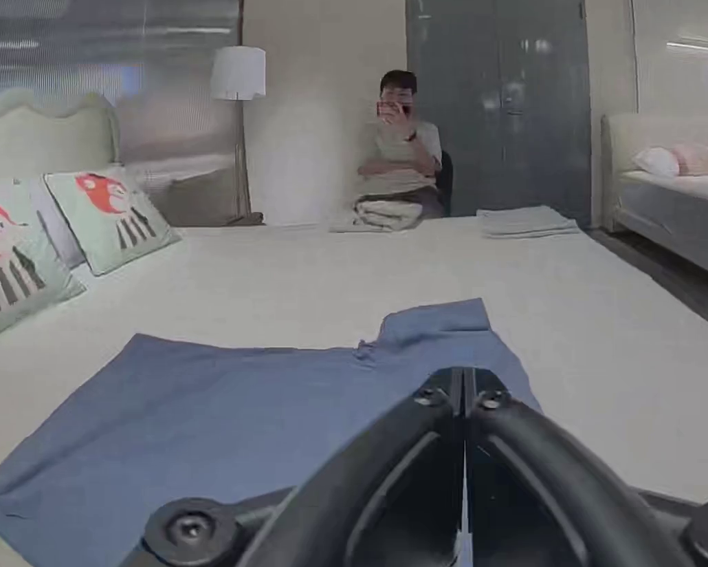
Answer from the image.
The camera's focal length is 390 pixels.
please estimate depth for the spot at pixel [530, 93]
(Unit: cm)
246.9 centimeters
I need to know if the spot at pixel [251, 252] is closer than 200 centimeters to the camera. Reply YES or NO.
YES
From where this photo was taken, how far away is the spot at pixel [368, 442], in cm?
8.2 centimeters
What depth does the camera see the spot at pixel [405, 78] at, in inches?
72.1 inches
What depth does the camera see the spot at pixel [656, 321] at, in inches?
19.9 inches
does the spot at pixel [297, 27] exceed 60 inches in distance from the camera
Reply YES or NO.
YES
